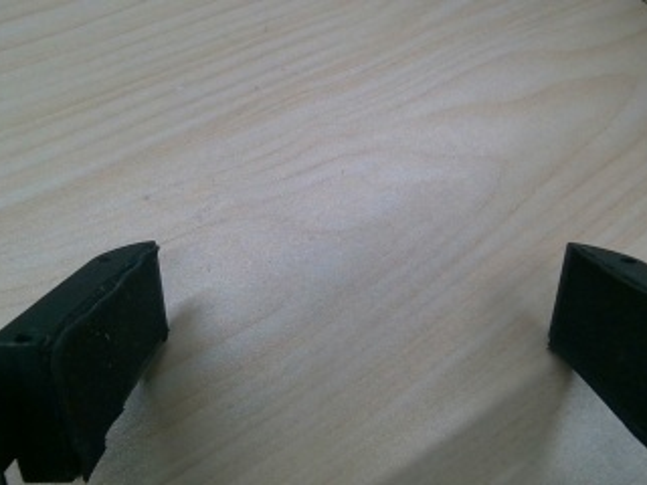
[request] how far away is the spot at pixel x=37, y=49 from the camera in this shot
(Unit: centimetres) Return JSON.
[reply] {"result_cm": 14.3}
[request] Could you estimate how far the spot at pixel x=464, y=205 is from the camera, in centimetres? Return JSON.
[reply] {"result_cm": 12.2}
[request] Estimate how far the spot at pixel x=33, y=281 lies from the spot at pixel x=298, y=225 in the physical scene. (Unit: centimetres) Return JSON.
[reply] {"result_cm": 6.8}
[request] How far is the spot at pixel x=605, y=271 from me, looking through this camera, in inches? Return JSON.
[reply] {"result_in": 3.0}
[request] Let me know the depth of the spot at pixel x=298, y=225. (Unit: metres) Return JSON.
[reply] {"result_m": 0.118}
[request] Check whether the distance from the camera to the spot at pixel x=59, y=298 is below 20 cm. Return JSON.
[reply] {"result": true}
